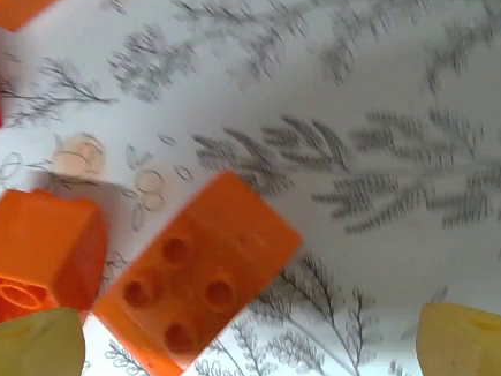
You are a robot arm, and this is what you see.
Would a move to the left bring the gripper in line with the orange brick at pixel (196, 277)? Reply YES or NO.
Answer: YES.
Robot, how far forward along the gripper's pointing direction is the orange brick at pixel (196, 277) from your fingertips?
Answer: Roughly 2.7 cm ahead of the tips.
